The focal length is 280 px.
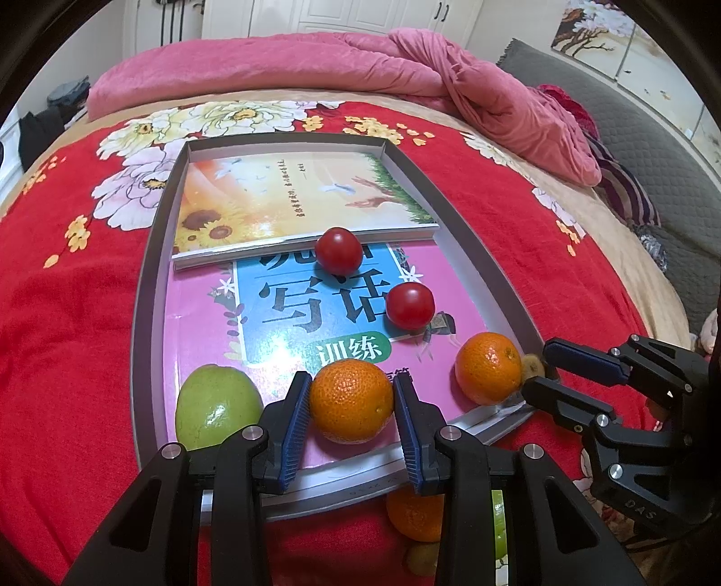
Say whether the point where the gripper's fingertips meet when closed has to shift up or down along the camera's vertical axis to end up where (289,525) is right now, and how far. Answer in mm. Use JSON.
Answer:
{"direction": "down", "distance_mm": 67}

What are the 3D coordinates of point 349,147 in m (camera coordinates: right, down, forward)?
(-0.007, -0.178, 0.271)

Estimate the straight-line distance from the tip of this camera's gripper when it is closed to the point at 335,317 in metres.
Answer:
0.045

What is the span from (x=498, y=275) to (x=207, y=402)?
0.635ft

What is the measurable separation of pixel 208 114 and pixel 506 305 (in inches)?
16.97

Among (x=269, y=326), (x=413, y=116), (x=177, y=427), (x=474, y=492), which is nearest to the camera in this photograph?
(x=474, y=492)

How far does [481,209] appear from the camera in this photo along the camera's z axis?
0.271 m

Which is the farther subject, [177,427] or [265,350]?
[265,350]

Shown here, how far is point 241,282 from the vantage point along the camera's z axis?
161mm

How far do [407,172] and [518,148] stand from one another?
49.2 centimetres

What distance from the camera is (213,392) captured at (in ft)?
0.298

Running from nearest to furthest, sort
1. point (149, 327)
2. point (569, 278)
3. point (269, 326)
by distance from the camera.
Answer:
1. point (149, 327)
2. point (269, 326)
3. point (569, 278)

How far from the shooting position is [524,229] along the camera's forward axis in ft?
0.900

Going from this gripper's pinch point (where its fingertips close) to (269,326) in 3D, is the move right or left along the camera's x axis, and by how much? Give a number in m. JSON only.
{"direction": "left", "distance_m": 0.048}

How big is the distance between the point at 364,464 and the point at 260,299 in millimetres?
108

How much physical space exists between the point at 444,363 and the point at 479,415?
4.0cm

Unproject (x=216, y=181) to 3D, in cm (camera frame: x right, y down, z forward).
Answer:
(-12.0, -11.0, 20.1)

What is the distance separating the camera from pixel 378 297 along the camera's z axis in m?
0.178

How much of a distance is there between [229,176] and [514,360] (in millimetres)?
258

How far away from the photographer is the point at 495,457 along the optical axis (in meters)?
0.069

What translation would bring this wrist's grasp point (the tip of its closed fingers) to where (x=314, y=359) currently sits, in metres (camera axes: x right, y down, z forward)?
(-0.021, -0.008, 0.015)

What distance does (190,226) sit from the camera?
0.541 feet

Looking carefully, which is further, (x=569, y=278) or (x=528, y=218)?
(x=528, y=218)

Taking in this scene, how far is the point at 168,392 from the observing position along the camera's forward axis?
0.115 m

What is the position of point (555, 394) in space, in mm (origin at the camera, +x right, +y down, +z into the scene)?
(101, 43, 109)

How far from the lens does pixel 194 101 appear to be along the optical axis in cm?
36.2
